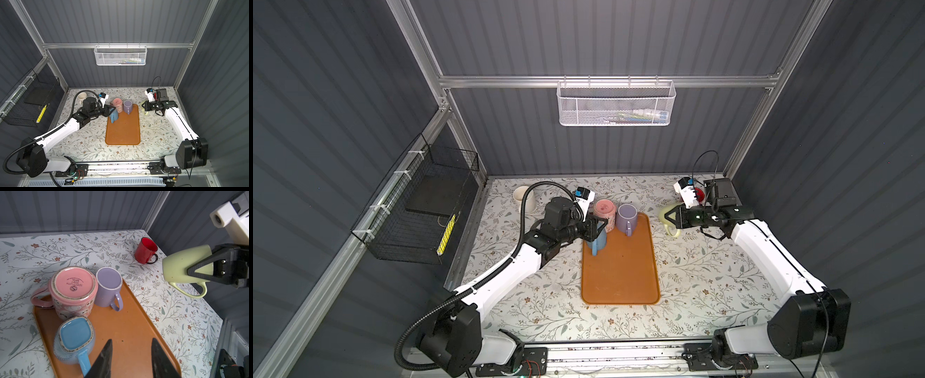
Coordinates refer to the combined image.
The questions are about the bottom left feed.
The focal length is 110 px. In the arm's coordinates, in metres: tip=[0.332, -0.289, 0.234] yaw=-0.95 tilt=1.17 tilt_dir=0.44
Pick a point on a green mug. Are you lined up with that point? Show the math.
Green mug: at (174, 267)
Spot straight below the gripper: (95, 362)
Error right in the image ≈ 0.123 m
Error up in the image ≈ 0.167 m
Image right, in the arm's axes = (cos(yaw), sin(yaw)) = (cos(-0.95), sin(-0.95)) = (0.582, -0.813)
Image up, in the arm's axes = (-sin(yaw), cos(yaw)) = (0.813, 0.582)
Move = error right * image right + error up * image up = 0.123 * (0.582, -0.813) + 0.167 * (0.813, 0.582) = (0.207, -0.003) m
Target = tip + move = (0.332, -0.289) + (0.207, -0.003) = (0.539, -0.292) m
Length of the move = sqrt(0.207^2 + (-0.003)^2) = 0.207 m
Lined up (within 0.02 m)? 0.207 >= 0.02, so no
